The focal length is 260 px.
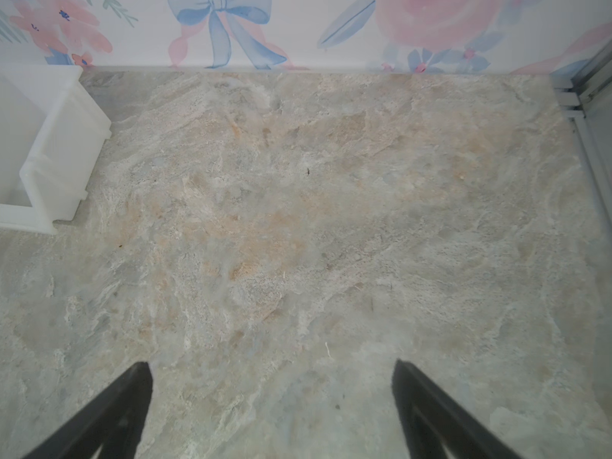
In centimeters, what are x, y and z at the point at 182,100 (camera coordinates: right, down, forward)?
(-18.3, -17.8, 35.8)

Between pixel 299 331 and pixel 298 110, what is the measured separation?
0.875 feet

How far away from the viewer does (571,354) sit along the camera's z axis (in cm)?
26.3

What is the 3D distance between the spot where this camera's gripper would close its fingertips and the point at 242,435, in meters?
0.184

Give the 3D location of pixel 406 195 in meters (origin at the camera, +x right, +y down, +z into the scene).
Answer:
(0.114, -0.037, 0.314)

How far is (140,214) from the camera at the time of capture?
0.961ft

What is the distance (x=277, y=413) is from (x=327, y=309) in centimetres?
9.9

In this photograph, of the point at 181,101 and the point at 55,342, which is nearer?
the point at 55,342

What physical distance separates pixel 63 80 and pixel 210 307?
31.5cm

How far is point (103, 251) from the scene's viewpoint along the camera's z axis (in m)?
0.272

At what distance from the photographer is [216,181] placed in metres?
0.313

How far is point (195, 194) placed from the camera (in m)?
0.305

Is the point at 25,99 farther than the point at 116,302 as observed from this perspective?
Yes

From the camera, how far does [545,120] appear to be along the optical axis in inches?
14.09

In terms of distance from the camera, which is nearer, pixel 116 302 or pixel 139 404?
pixel 139 404

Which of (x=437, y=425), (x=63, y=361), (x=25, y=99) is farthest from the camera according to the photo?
(x=25, y=99)

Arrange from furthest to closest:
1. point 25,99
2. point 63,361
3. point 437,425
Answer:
1. point 25,99
2. point 63,361
3. point 437,425

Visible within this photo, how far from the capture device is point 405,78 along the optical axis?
0.380 metres

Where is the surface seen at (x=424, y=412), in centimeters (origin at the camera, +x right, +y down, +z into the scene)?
(3.4, 5.0, 8.0)

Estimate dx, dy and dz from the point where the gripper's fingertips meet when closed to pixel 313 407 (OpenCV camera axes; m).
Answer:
(0.018, 0.101, 0.141)

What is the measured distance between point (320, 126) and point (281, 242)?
0.161 meters

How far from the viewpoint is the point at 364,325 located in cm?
26.2

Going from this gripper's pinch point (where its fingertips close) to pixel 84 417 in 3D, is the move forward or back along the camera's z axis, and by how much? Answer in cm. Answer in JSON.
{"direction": "back", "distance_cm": 3.3}

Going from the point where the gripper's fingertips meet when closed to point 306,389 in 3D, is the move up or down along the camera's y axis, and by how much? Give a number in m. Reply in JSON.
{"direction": "down", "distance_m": 0.088}

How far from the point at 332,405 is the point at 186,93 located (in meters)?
0.413

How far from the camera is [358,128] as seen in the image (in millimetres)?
347

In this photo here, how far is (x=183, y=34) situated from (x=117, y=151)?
0.193 m
